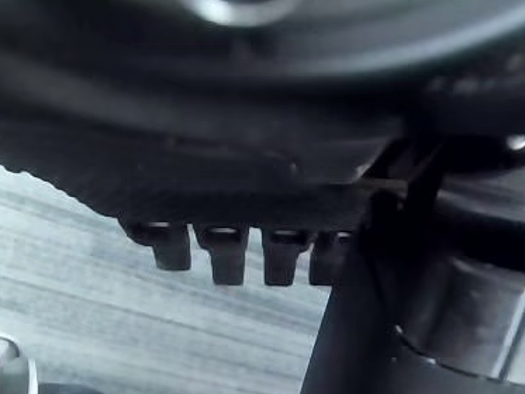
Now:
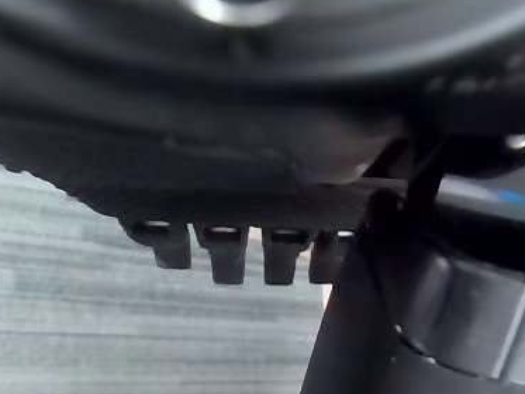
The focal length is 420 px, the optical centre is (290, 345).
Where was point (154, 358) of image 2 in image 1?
[214, 356]
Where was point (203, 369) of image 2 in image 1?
[262, 380]
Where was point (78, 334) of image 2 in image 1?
[142, 314]
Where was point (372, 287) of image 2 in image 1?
on the gripper
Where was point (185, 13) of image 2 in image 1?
on the gripper
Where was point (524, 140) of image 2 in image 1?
on the gripper
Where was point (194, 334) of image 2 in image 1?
[260, 340]
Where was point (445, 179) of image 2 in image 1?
on the gripper
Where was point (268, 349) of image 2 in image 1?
hidden
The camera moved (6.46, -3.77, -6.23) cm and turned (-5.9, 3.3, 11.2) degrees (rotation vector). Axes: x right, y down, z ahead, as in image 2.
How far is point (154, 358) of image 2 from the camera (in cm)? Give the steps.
Same point in image 1: (214, 356)
Lens distortion: small
With the camera's turn undone = (214, 356) rotated by (5.9, -3.3, -11.2) degrees = (188, 330)
Disparity in x = 188 − 154 = 34 px
Pixels from centre = 188 − 290 = -102 px
Depth = (focal length × move right − pixels from centre × move ahead) ÷ disparity = (420 × 6.46 − (-102) × (-6.23)) ÷ 34 = (2713.2 − 635.46) ÷ 34 = 2077.74 ÷ 34 = 61.1 cm
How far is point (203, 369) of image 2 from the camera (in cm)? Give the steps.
Same point in image 1: (262, 380)
Lens distortion: small
With the camera's turn undone = (262, 380) rotated by (5.9, -3.3, -11.2) degrees = (241, 344)
Disparity in x = 241 − 203 = 38 px
Pixels from centre = 241 − 290 = -49 px
Depth = (focal length × move right − pixels from centre × move ahead) ÷ disparity = (420 × 6.46 − (-49) × (-6.23)) ÷ 38 = (2713.2 − 305.27) ÷ 38 = 2407.93 ÷ 38 = 63.4 cm
